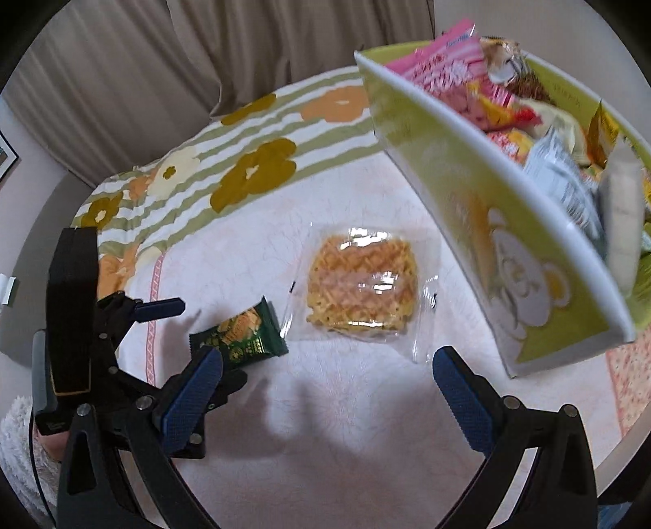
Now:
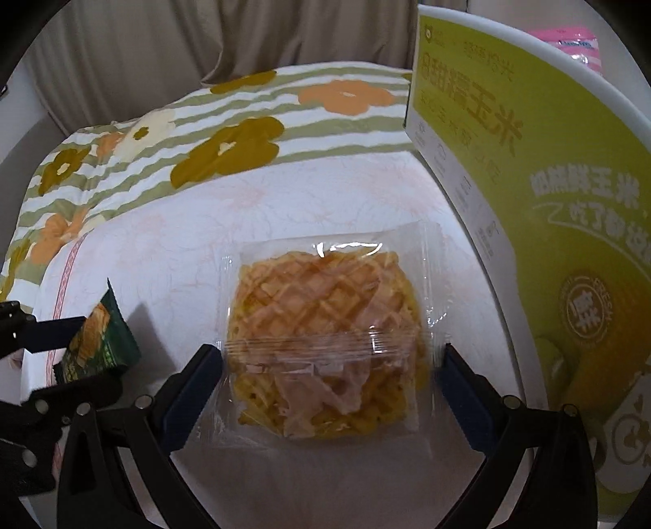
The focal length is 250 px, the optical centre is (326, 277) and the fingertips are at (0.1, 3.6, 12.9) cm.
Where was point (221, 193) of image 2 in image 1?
[265, 206]
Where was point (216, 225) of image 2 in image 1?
[268, 225]
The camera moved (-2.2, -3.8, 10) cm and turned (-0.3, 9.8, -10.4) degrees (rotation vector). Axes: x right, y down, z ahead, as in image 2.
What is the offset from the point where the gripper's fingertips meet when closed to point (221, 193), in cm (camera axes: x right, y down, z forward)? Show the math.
Same point in image 1: (265, 206)
Lens distortion: too large to triangulate
Estimated depth ≈ 17.4 cm
Right of the camera ≈ -8.1 cm
Down from the camera ≈ -6.5 cm
From the fingertips = (right, down, depth) - fingertips = (-8.1, -6.5, 17.4) - (0.1, 3.6, 12.9) = (-8.2, -10.1, 4.5) cm
Between the fingers? no
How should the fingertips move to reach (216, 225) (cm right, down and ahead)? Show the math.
Same point in image 1: (268, 225)
Lens distortion: too large to triangulate
Estimated depth ≈ 15.8 cm
Right of the camera ≈ -7.5 cm
Down from the camera ≈ -3.6 cm
From the fingertips = (right, down, depth) - fingertips = (-7.5, -3.6, 15.8) - (0.1, 3.6, 12.9) = (-7.6, -7.2, 2.9) cm
Between the fingers? no
